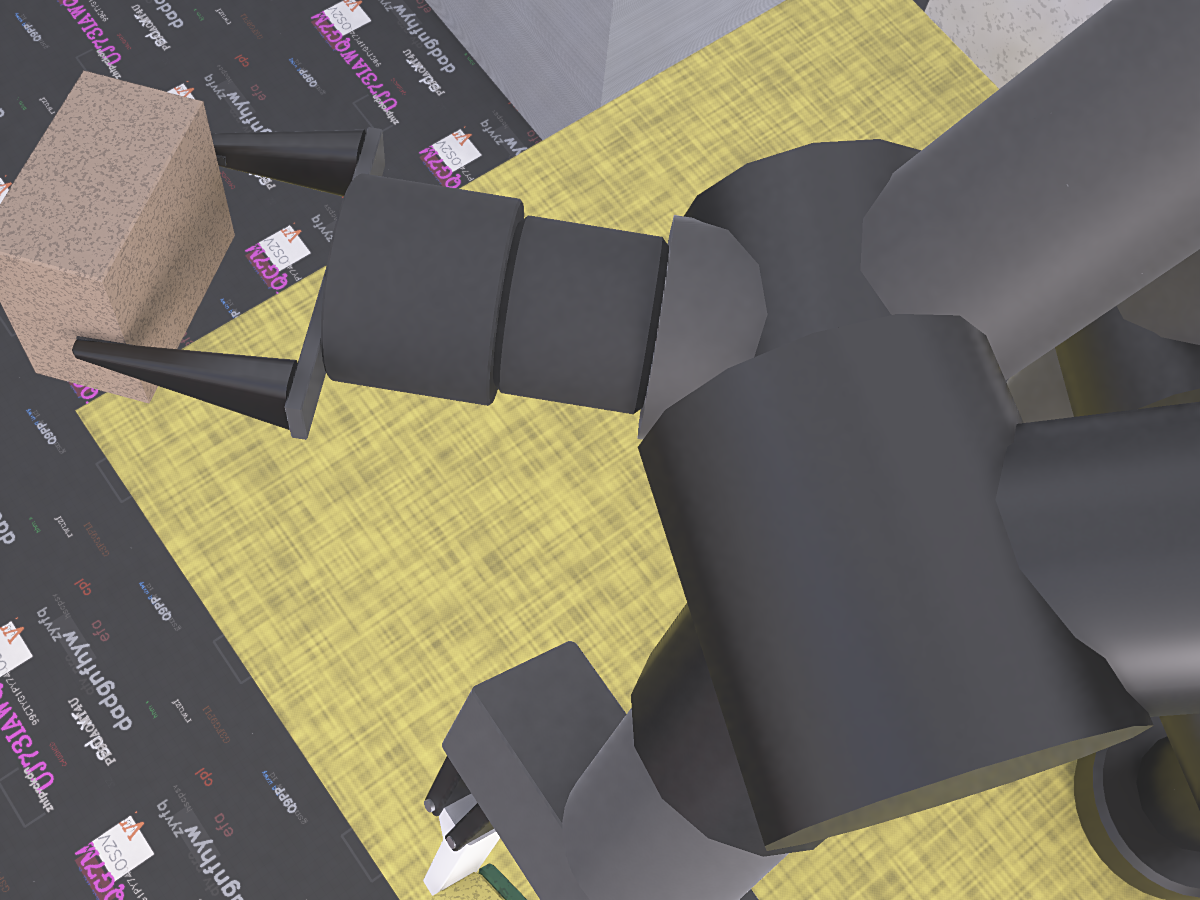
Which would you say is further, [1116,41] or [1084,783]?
[1084,783]

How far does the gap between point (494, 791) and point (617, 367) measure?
0.504ft

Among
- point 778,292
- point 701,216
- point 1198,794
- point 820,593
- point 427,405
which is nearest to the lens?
point 820,593

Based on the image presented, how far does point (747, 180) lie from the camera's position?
495 millimetres

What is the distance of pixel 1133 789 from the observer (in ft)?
2.498

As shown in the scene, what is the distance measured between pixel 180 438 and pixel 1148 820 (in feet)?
1.947

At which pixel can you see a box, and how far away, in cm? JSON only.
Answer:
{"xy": [112, 229], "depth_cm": 47.2}

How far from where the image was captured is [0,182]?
6.349 feet

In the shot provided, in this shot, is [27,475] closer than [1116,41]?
No

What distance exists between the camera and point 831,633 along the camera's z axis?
26.7 cm

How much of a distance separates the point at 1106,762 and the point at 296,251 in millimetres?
1428

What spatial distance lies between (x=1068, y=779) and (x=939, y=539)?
1.940 feet

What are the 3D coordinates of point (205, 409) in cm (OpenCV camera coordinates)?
(-23.9, -2.5, 84.4)

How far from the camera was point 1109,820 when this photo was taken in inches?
29.72

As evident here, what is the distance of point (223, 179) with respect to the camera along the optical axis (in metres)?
1.963

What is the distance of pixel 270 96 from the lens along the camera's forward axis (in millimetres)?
2022

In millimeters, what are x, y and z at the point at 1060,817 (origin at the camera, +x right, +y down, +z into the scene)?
(261, 208, 788)

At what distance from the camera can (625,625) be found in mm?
812
